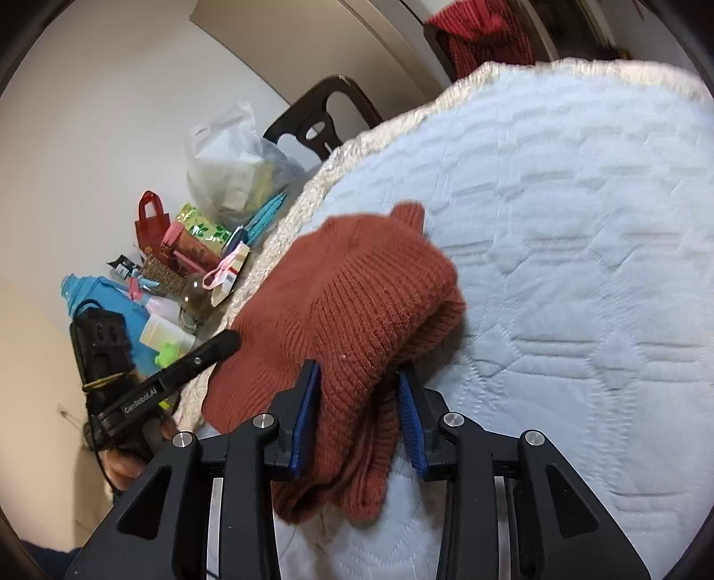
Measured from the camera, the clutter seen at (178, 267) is 66.8 centimeters away.
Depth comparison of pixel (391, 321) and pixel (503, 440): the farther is pixel (391, 321).
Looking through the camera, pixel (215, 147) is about 63.8 centimeters away.
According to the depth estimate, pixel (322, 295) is 15.3 centimeters from the camera.
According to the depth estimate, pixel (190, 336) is 49.8 centimeters from the camera.
